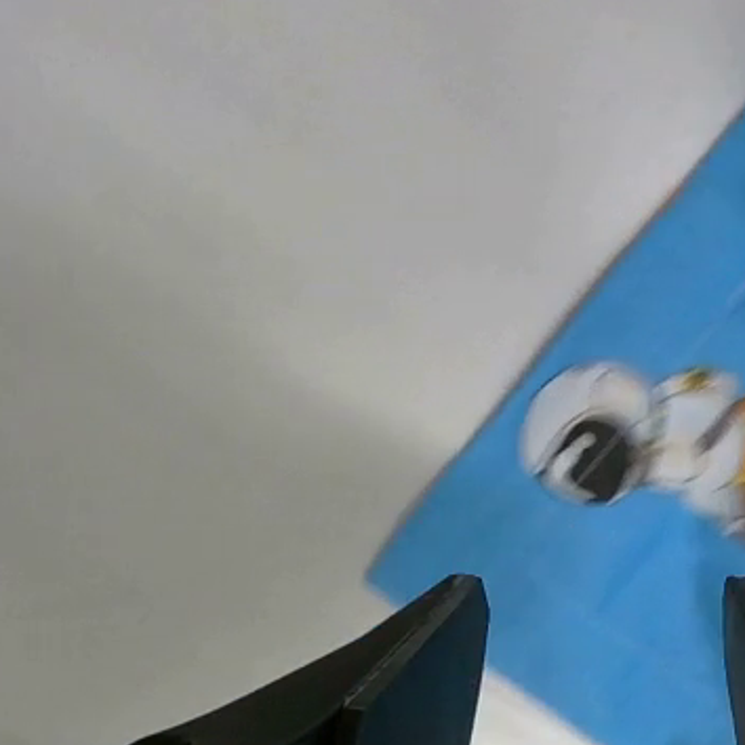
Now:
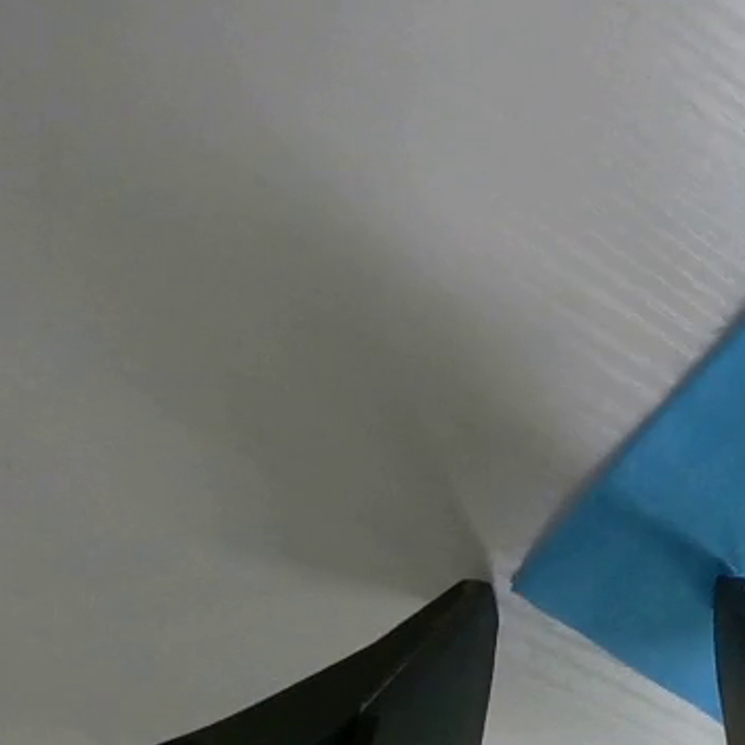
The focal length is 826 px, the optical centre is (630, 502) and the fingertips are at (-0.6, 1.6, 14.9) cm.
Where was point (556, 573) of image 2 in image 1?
[400, 564]
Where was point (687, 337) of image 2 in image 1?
[479, 403]
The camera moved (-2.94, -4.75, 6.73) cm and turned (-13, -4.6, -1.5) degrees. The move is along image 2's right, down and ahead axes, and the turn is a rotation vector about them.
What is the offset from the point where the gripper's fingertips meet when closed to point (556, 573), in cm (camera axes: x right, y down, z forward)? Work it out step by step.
Match in image 1: (400, 564)
Lens distortion: small
Corrected for the turn = (400, 564) rotated by (13, 4.6, 1.5) degrees = (469, 371)
Parallax in y = 371 - 573 = -202 px
Pixels from centre = 371 - 502 = -131 px
Depth = (focal length * move down - pixels from centre * move ahead) / parallax = (826 * (-4.75) - (-131) * 6.73) / (-202) = (-3923.5 - (-881.63)) / (-202) = -3041.87 / (-202) = 15.1 cm
Right of the camera = (x - centre x) * depth / focal length = (556 - 630) * 15.1 / 826 = -1.4 cm
Down from the camera = (y - centre y) * depth / focal length = (573 - 502) * 15.1 / 826 = 1.3 cm
Offset = (right, down, depth) - fingertips = (-1.4, 1.3, 15.1) - (-0.6, 1.6, 14.9) = (-0.8, -0.3, 0.2) cm
Between the fingers? yes
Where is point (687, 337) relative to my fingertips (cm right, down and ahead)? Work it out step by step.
Match in image 1: (479, 403)
Lens distortion: small
Corrected for the turn = (479, 403) rotated by (13, 4.6, 1.5) degrees = (546, 203)
Parallax in x = 546 - 687 = -141 px
Pixels from centre = 546 - 630 = -84 px
Depth = (focal length * move right - pixels from centre * move ahead) / parallax = (826 * (-2.94) - (-84) * 6.73) / (-141) = (-2428.44 - (-565.32)) / (-141) = -1863.12 / (-141) = 13.2 cm
Right of the camera = (x - centre x) * depth / focal length = (687 - 630) * 13.2 / 826 = 0.9 cm
Down from the camera = (y - centre y) * depth / focal length = (337 - 502) * 13.2 / 826 = -2.6 cm
Offset = (right, down, depth) - fingertips = (0.9, -2.6, 13.2) - (-0.6, 1.6, 14.9) = (1.5, -4.2, -1.7) cm
Between the fingers? no
